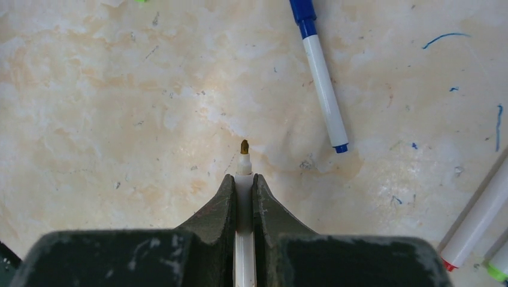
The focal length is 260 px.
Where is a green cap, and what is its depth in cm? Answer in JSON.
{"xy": [492, 271], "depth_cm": 13.8}
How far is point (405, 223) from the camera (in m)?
0.154
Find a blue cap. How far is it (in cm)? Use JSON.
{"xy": [305, 22], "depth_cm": 14.8}
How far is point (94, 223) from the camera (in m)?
0.250
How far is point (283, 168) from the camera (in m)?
0.176
